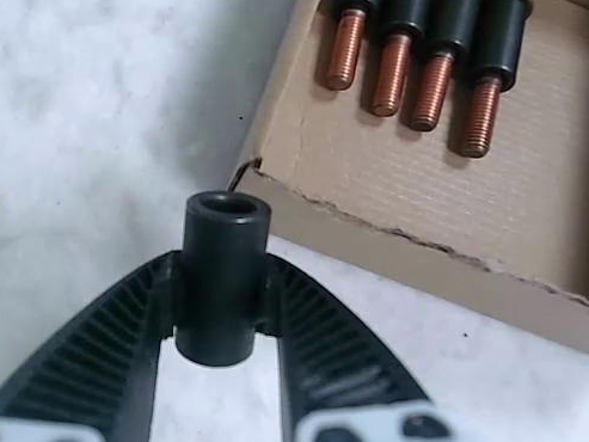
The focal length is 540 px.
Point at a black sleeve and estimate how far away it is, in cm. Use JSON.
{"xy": [222, 312], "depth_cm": 12.2}
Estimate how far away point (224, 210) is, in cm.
12.8
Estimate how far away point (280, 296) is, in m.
0.117
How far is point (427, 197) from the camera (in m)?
0.193
